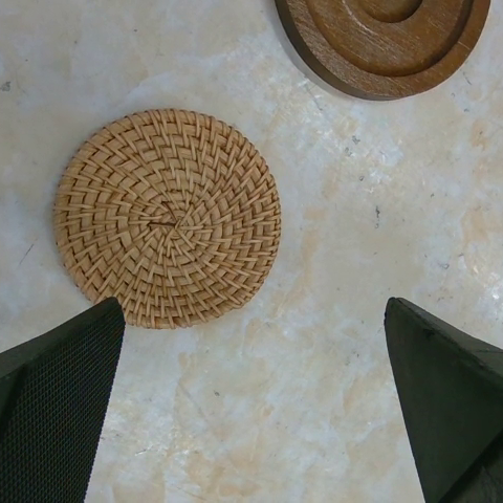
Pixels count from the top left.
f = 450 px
Side of the woven tan coaster at (167, 218) with respect to the end effector: left or right? Use a full sentence.
Relative to the gripper, the woven tan coaster at (167, 218) is on the left.

